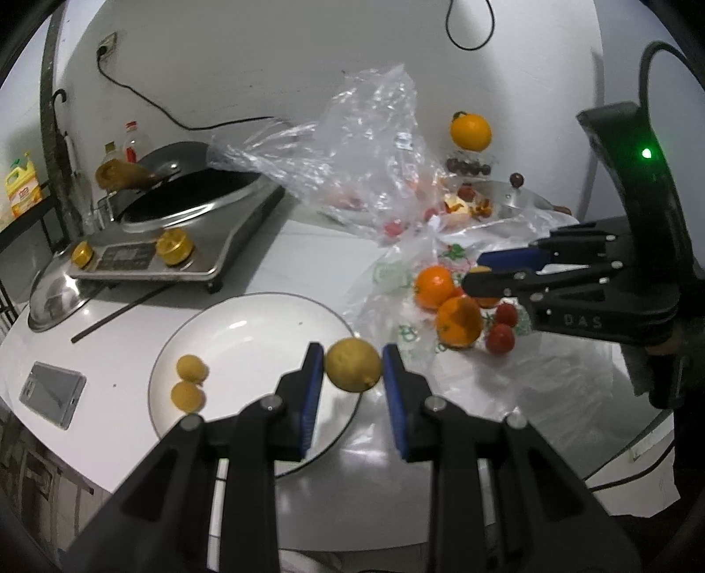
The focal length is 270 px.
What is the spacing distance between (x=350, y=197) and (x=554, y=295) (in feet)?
1.126

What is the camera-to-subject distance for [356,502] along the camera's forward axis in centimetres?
13.2

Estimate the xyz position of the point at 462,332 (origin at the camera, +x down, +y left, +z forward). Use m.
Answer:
(0.041, -0.096, 0.218)

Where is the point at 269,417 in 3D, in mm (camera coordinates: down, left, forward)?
(39, 24, 71)

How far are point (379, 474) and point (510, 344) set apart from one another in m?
0.161

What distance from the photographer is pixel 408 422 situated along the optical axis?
7.2cm

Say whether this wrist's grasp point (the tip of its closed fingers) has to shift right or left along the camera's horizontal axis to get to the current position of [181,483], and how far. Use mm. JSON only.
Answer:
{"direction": "left", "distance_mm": 41}

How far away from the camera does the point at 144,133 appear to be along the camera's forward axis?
49.2 cm

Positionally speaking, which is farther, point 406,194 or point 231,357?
point 406,194

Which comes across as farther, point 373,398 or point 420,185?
point 420,185

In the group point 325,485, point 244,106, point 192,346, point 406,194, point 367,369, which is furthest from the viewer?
point 244,106

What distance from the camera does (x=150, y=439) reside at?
0.151 meters

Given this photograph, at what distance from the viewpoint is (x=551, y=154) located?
59.3cm

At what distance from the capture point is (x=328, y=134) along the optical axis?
318mm

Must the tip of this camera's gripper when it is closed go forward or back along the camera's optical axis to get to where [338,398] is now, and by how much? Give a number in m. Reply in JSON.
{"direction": "forward", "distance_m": 0.057}

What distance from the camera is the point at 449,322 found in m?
0.225

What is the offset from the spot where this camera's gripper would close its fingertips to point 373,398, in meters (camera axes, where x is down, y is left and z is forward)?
(0.053, -0.017, 0.065)

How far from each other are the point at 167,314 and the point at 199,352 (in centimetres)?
10.9

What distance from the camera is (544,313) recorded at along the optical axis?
0.349 feet

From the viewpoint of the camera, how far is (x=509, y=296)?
147 mm

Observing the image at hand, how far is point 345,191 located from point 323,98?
335 mm

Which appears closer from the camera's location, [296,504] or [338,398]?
[296,504]

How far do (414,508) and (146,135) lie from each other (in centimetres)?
90.1

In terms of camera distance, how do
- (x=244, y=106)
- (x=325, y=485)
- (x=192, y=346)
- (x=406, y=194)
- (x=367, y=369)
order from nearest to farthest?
(x=367, y=369) < (x=325, y=485) < (x=192, y=346) < (x=406, y=194) < (x=244, y=106)

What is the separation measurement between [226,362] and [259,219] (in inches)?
10.43

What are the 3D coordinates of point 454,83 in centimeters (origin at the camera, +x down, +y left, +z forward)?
(-50.6, -25.9, 50.5)

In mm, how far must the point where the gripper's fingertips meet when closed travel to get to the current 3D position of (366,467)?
91
